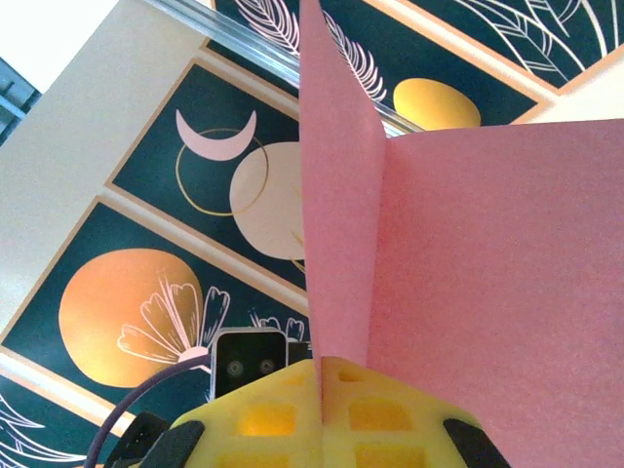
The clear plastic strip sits 0.808 m from the camera.
